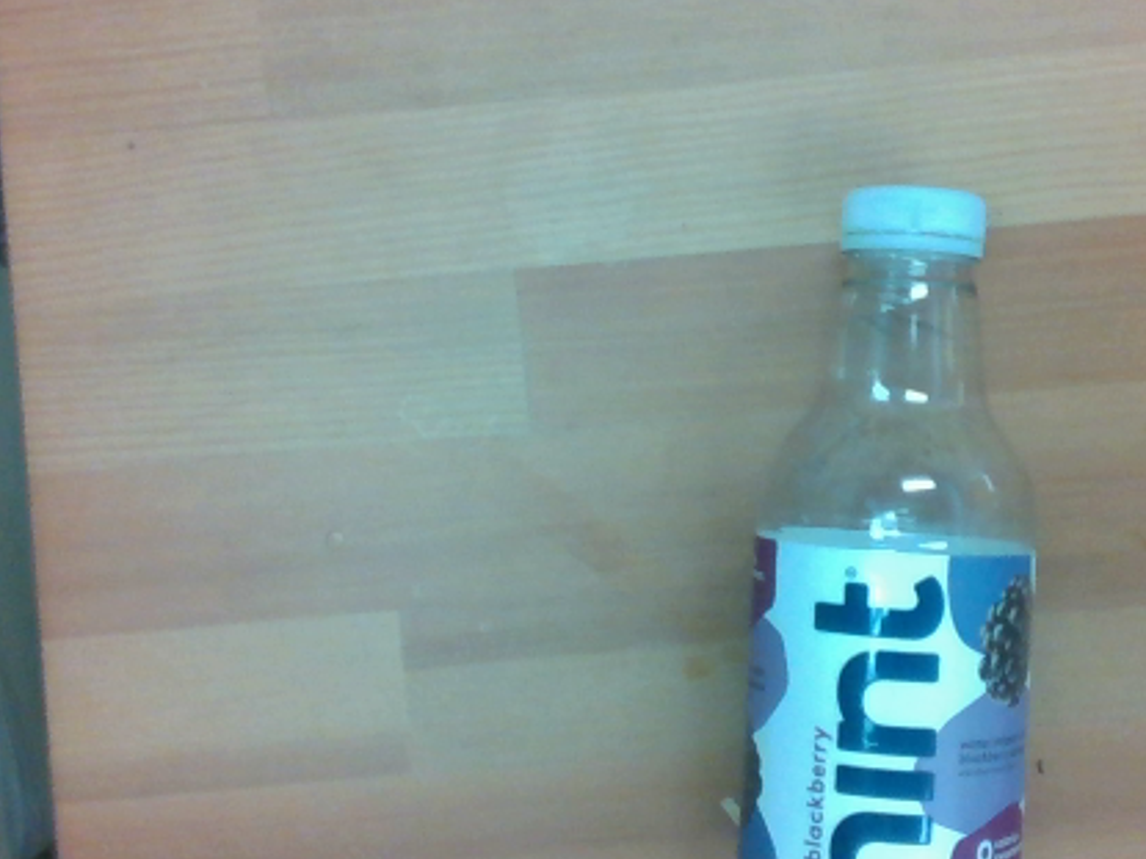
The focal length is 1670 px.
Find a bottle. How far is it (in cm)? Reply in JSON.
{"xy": [896, 517], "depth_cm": 36.2}
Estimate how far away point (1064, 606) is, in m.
0.41
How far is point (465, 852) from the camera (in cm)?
41.7
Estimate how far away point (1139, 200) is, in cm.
41.7
